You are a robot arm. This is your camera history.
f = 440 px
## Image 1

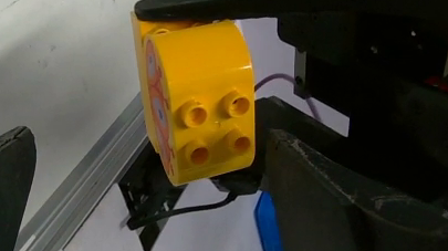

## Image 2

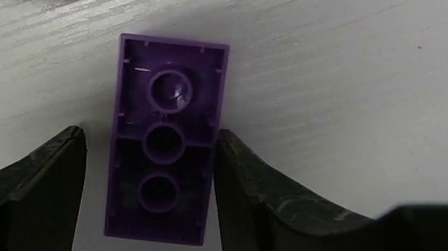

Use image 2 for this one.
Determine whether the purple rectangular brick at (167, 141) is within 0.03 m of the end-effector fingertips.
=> Yep.
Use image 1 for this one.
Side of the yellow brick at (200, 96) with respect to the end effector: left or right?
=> Right.
